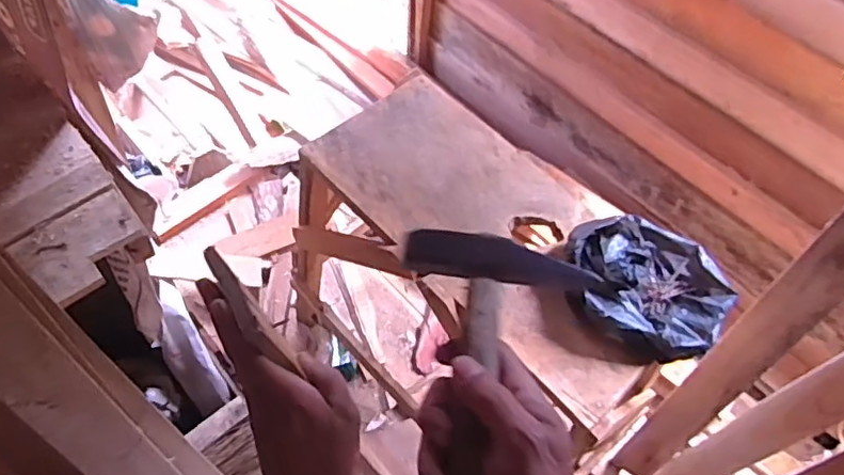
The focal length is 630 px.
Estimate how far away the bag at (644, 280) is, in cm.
95.6
